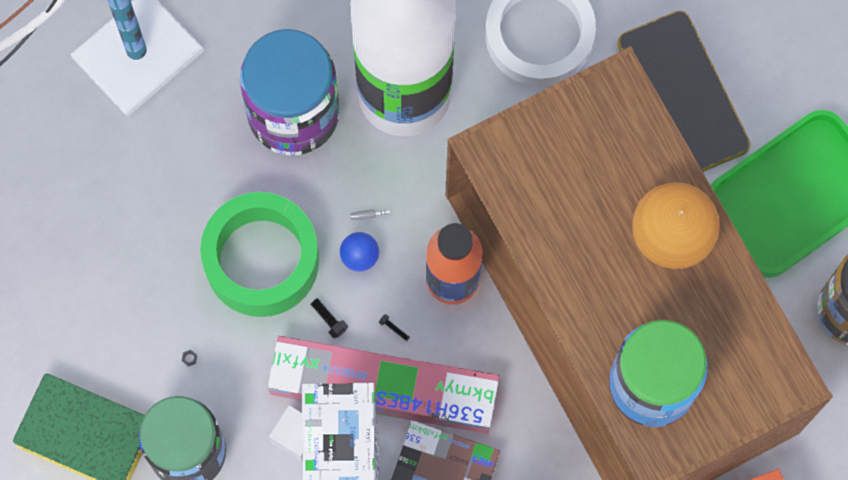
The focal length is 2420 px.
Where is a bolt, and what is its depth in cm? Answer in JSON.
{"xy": [393, 327], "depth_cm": 218.7}
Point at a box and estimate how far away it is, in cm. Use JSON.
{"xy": [392, 382], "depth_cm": 214.4}
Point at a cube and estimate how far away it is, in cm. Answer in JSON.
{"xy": [289, 433], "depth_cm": 213.7}
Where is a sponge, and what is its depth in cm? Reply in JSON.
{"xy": [80, 431], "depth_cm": 213.7}
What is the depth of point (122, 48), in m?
2.24
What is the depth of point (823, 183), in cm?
222.6
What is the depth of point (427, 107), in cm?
217.0
